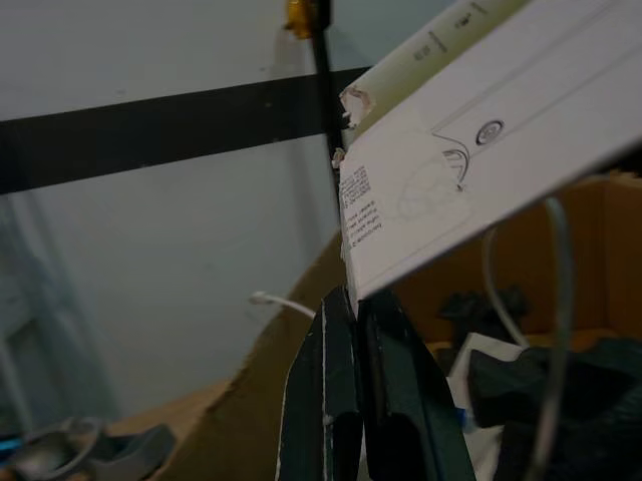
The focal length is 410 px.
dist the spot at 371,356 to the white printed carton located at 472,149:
42 mm
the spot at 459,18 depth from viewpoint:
140 mm
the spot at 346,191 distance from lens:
116 mm
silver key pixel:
silver key not found
